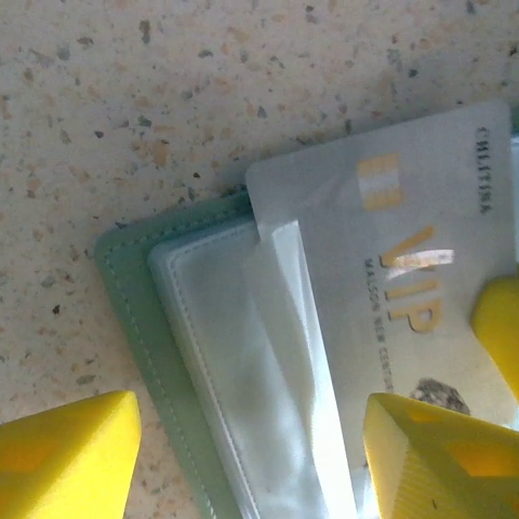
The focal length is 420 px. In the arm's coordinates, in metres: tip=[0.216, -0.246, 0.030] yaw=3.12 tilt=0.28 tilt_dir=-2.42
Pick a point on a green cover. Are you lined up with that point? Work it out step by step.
Green cover: at (121, 253)
Where the gripper would land: (236, 368)
Gap right in the image ≈ -0.027 m
Gap up in the image ≈ 0.032 m
Image right, in the arm's axes = (cos(yaw), sin(yaw)) = (cos(3.12), sin(3.12)) = (-1.000, 0.022)
Image up, in the arm's axes = (-sin(yaw), cos(yaw)) = (-0.022, -1.000)
Move = gap right × image right + gap up × image up = -0.027 × (-1.000, 0.022) + 0.032 × (-0.022, -1.000) = (0.026, -0.033) m
Goal = tip + move = (0.216, -0.246) + (0.026, -0.033) = (0.242, -0.279) m
Length of the move = √(0.026² + (-0.033)²) = 0.042 m
Lined up (within 0.02 m)? 0.042 ≥ 0.02, so no
